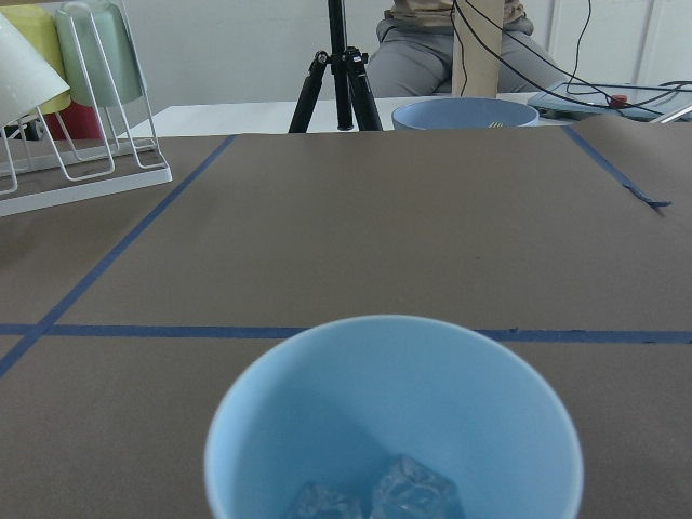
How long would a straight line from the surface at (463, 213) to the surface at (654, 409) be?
approx 21.3cm
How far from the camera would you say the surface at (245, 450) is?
13.2cm, roughly.
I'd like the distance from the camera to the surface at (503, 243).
Roughly 35.1cm from the viewpoint.
